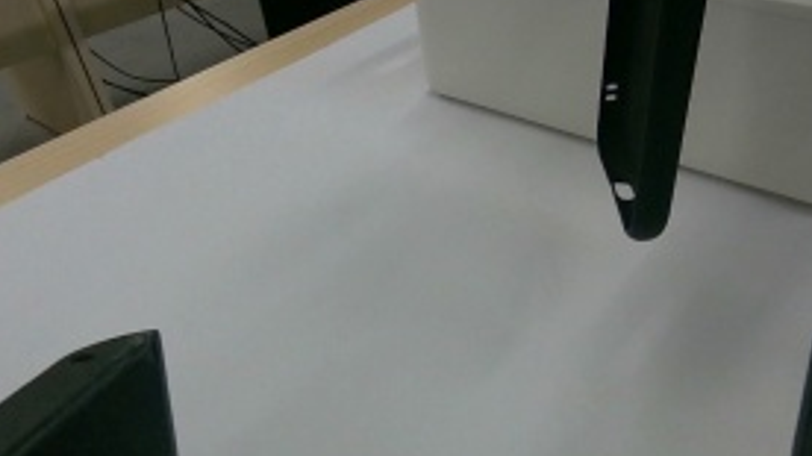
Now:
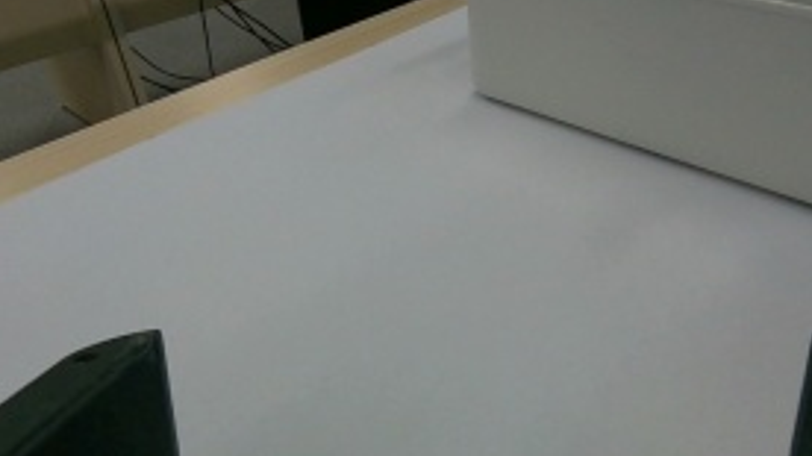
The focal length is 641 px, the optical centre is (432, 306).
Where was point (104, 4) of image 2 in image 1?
[60, 9]
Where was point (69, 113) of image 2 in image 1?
[34, 122]
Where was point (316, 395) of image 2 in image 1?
[270, 421]
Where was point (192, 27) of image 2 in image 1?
[154, 29]
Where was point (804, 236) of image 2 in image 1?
[762, 225]
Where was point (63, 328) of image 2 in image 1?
[10, 364]
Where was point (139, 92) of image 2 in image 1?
[104, 99]
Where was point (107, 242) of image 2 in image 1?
[55, 270]
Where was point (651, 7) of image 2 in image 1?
out of view
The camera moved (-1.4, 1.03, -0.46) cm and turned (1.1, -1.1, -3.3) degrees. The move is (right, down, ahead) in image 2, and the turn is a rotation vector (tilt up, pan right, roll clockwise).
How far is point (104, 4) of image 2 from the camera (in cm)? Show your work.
In image 1: (60, 9)
Lens distortion: small
Without the rotation = (60, 9) rotated by (-1.1, 1.1, 3.3) degrees = (96, 7)
Shift in x = 96 - 104 = -8 px, too small to triangulate
Depth: about 148.3 cm
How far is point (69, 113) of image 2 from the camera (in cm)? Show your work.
In image 1: (34, 122)
Lens distortion: small
Without the rotation = (34, 122) rotated by (-1.1, 1.1, 3.3) degrees = (64, 115)
Shift in x = 64 - 69 = -5 px, too small to triangulate
Depth: about 195.5 cm
